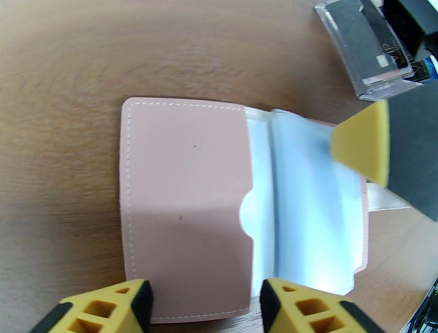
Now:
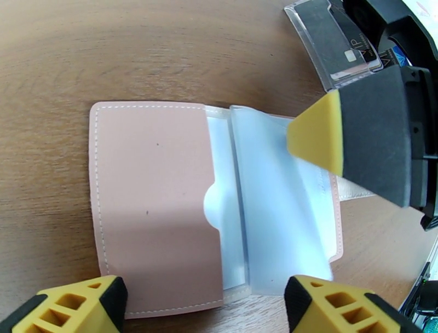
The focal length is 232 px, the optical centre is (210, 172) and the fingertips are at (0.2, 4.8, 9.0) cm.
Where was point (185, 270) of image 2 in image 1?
[214, 277]
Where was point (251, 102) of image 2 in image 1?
[285, 106]
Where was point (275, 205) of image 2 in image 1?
[309, 215]
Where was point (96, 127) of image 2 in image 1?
[129, 124]
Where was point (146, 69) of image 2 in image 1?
[175, 68]
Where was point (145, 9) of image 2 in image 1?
[172, 2]
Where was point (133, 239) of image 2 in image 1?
[164, 244]
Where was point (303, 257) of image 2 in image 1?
[330, 268]
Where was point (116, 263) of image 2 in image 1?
[143, 267]
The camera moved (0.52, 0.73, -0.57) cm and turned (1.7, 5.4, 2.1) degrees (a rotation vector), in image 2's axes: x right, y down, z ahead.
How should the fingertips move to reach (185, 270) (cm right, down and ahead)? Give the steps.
Same point in image 1: (214, 277)
Lens distortion: too large to triangulate
Depth ≈ 10.4 cm
Right of the camera ≈ -1.2 cm
Down from the camera ≈ 4.7 cm
From the fingertips = (right, down, depth) - fingertips = (-1.2, 4.7, 10.4) - (0.2, 4.8, 9.0) = (-1.4, -0.1, 1.4) cm
Would closing now pinch that exact spot? maybe
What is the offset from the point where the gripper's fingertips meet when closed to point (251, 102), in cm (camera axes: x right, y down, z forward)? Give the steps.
Same point in image 1: (285, 106)
Lens distortion: too large to triangulate
Depth ≈ 13.4 cm
Right of the camera ≈ 2.5 cm
Down from the camera ≈ -4.2 cm
From the fingertips = (right, down, depth) - fingertips = (2.5, -4.2, 13.4) - (0.2, 4.8, 9.0) = (2.3, -9.0, 4.4) cm
Would closing now pinch that exact spot? no
